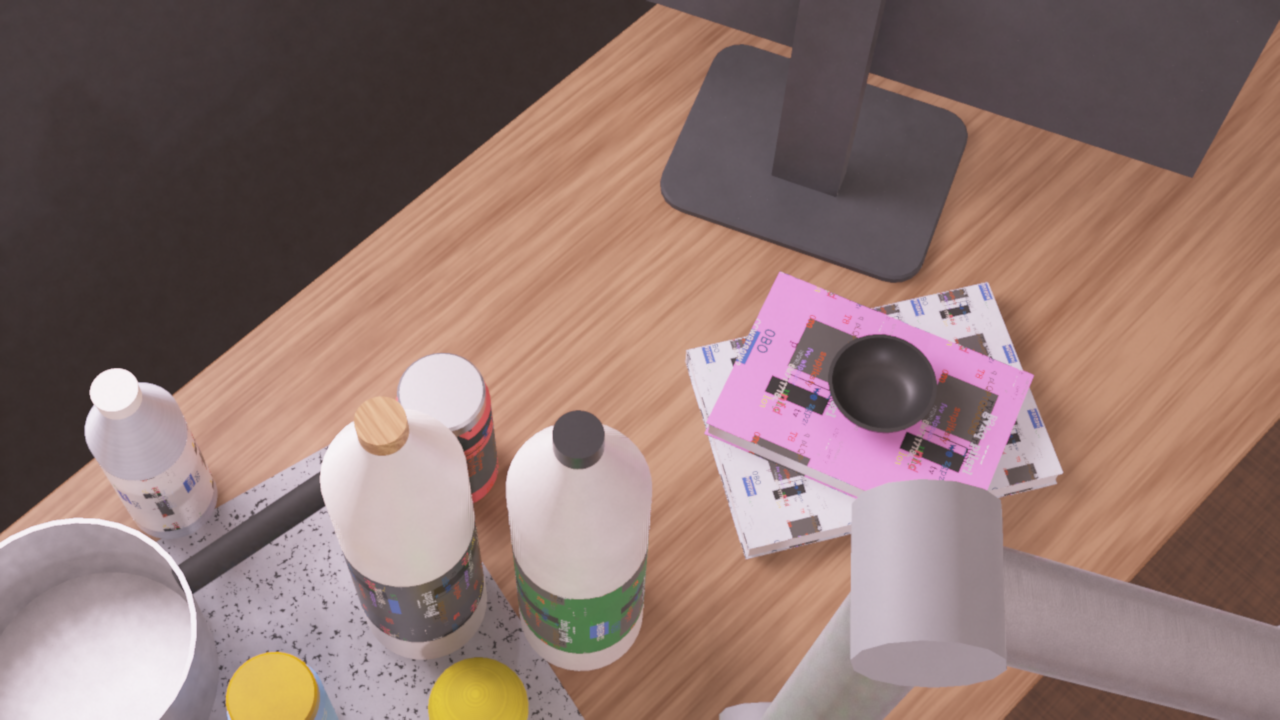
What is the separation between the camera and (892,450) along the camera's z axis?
1.32 metres

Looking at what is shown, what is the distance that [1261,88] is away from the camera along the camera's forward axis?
1524 millimetres

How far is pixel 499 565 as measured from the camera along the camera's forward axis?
4.336 feet

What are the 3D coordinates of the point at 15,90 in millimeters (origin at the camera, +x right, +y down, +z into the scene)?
(-450, -194, 1315)

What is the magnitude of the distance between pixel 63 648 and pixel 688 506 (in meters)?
0.46

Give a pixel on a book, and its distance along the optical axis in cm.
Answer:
(810, 428), 133.0 cm

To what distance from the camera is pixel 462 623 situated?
1.25 metres

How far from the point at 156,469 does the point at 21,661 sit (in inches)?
7.29

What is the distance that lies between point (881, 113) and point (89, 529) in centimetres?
70.1

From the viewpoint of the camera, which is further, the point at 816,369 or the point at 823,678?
the point at 816,369

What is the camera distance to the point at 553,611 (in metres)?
1.18

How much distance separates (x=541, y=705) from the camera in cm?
127.5

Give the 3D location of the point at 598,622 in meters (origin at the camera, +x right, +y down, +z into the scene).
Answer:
(-0.027, 0.172, 1.196)

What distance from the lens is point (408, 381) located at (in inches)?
48.55

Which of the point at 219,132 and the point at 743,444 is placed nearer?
the point at 743,444

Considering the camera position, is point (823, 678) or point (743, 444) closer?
point (823, 678)

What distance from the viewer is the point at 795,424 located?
133.1cm

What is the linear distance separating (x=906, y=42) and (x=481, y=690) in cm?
54.2
